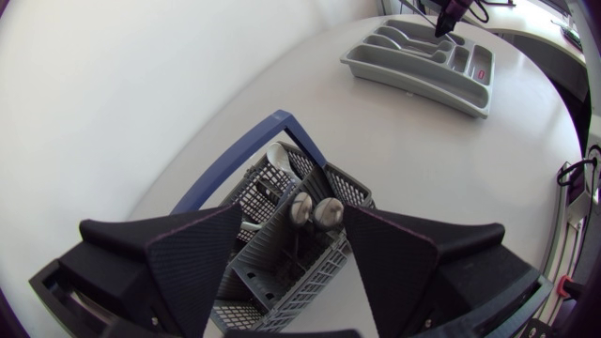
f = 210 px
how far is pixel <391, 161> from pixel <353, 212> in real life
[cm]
Somewhere around 28 cm.

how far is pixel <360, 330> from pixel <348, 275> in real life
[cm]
Somewhere around 9 cm.

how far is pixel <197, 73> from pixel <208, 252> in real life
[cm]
Somewhere around 63 cm.

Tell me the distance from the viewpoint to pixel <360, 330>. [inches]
8 in or so.

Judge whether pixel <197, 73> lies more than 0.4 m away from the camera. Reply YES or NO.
YES

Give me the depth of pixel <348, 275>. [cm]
Roughly 25 cm.

